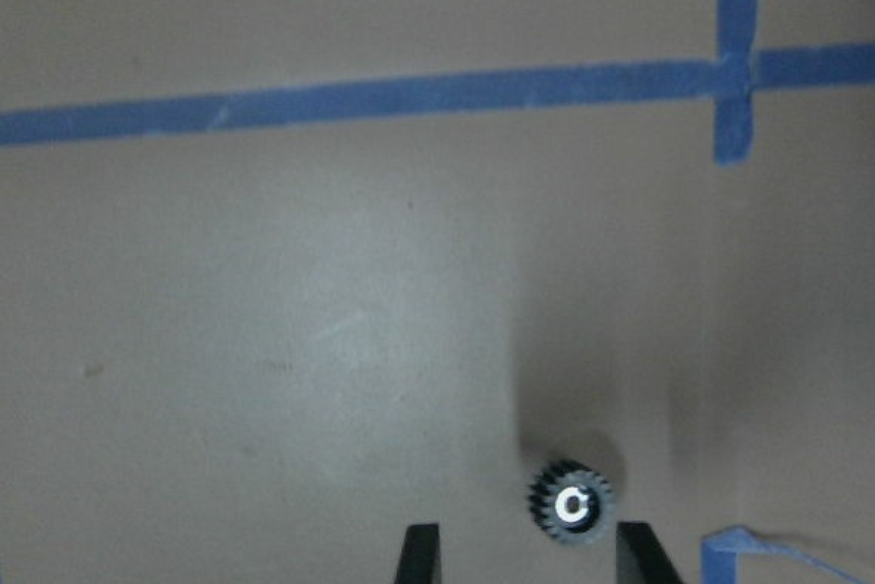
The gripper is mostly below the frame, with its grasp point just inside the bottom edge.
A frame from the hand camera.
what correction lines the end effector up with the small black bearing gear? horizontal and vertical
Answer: 1.5 cm to the right, 0.2 cm up.
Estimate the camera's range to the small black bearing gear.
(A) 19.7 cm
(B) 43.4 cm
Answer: A
